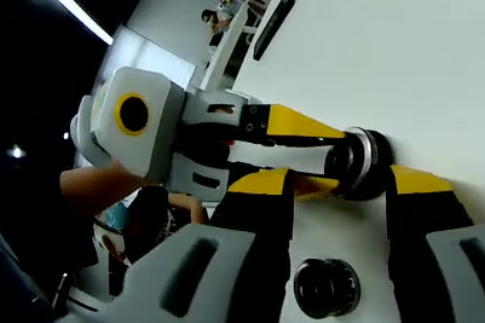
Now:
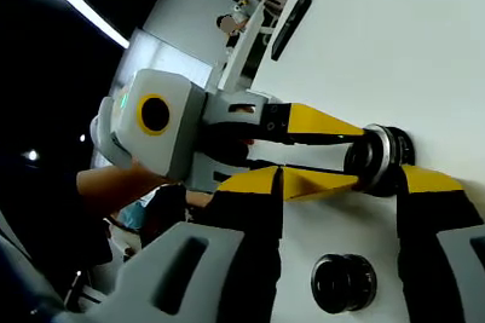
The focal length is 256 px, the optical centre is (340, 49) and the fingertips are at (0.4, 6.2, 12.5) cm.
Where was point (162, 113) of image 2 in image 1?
[141, 112]
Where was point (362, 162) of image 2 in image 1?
[342, 165]
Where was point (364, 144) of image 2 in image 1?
[345, 147]
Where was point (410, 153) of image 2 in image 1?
[390, 157]
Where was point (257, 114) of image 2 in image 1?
[236, 115]
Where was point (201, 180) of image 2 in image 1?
[180, 182]
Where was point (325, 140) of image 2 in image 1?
[305, 143]
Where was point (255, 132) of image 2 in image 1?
[235, 133]
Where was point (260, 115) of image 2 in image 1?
[239, 116]
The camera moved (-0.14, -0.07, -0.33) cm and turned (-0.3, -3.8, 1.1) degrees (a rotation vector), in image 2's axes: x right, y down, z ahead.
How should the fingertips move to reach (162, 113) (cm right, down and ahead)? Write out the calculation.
In image 1: (141, 112)
Lens distortion: too large to triangulate
Depth by eye ≈ 13.6 cm
Right of the camera ≈ -11.7 cm
Down from the camera ≈ 4.2 cm
Offset = (right, down, depth) - fingertips = (-11.7, 4.2, 13.6) - (0.4, 6.2, 12.5) = (-12.1, -2.0, 1.1) cm
Between the fingers? no
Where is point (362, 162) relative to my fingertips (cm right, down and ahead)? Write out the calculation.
In image 1: (342, 165)
Lens distortion: small
Without the rotation = (342, 165) rotated by (0.3, 3.8, -1.1) degrees = (361, 164)
Shift in y = 164 - 162 = 2 px, too small to triangulate
Depth by eye ≈ 13.1 cm
Right of the camera ≈ 1.2 cm
Down from the camera ≈ 6.2 cm
Offset = (right, down, depth) - fingertips = (1.2, 6.2, 13.1) - (0.4, 6.2, 12.5) = (0.8, 0.0, 0.6) cm
Between the fingers? maybe
